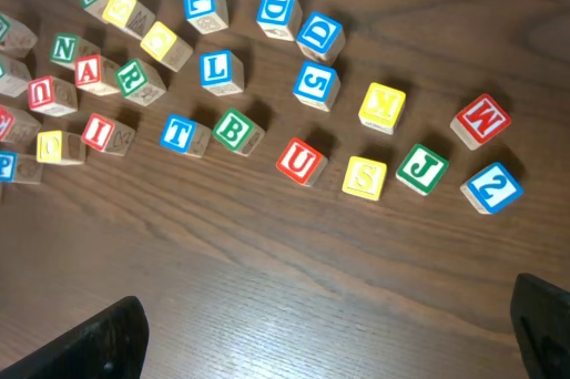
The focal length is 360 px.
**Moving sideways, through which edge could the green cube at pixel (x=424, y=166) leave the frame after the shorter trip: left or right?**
right

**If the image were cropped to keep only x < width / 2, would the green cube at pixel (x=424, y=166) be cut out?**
yes

